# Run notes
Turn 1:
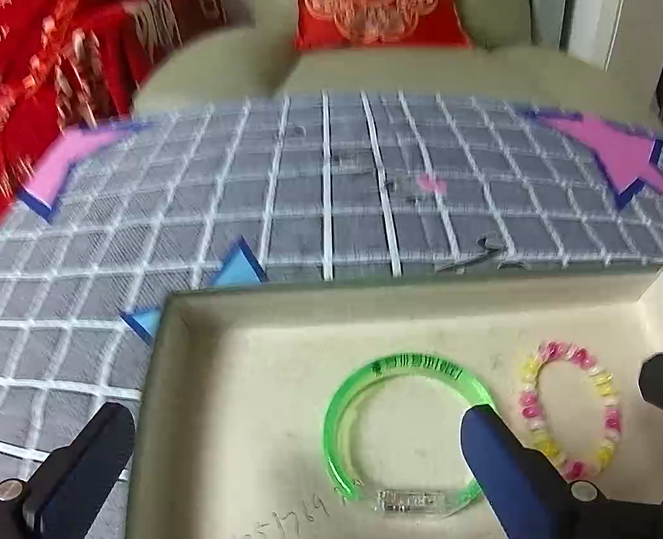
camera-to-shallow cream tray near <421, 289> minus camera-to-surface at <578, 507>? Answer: 4.9 inches behind.
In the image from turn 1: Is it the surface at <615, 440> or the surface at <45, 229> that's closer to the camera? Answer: That would be the surface at <615, 440>.
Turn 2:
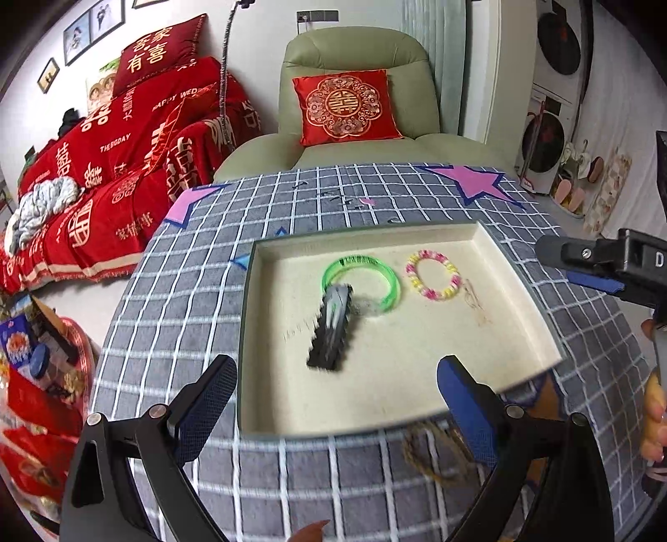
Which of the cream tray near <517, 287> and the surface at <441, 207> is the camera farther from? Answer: The surface at <441, 207> lies farther out.
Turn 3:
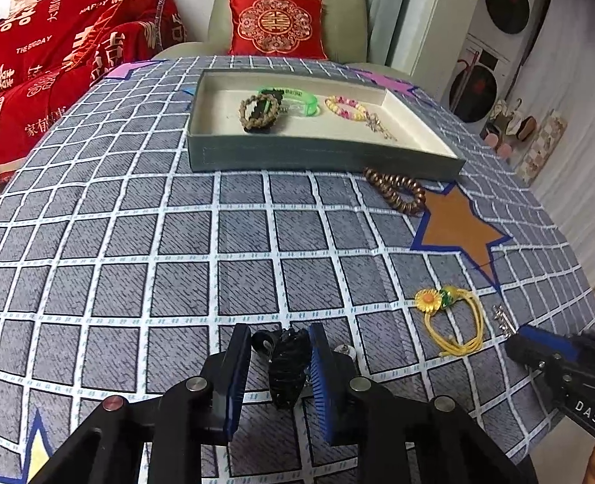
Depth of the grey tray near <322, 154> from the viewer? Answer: Around 9.1 inches.
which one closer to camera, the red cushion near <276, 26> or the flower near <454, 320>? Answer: The flower is in front.
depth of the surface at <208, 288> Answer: Close to 6.0 inches.
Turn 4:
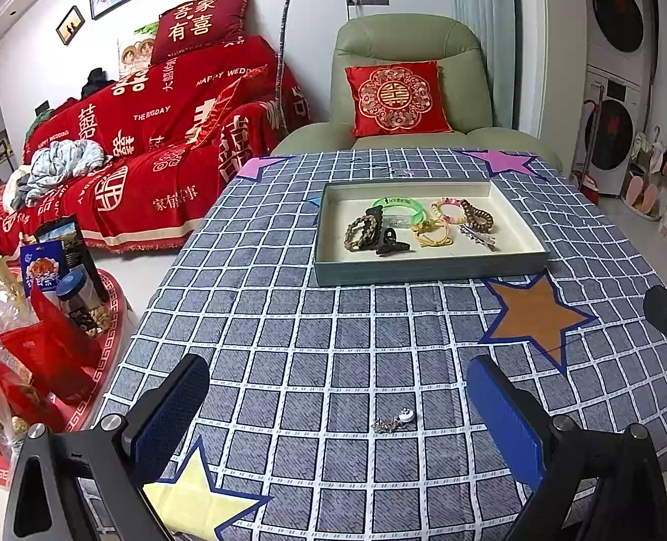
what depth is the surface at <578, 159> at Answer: Roughly 48.7 inches from the viewpoint.
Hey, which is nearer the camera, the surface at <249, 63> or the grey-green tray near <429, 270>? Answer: It looks like the grey-green tray near <429, 270> is nearer.
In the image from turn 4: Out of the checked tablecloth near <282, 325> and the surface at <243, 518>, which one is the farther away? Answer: The checked tablecloth near <282, 325> sits farther back.
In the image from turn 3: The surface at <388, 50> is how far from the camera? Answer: The surface at <388, 50> sits about 47.0 inches away.
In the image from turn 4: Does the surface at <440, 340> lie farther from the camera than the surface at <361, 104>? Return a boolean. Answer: false
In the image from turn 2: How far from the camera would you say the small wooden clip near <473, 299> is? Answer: 10.0 inches from the camera.
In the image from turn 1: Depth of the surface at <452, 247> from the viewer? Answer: The camera is 9.4 inches from the surface at <452, 247>.
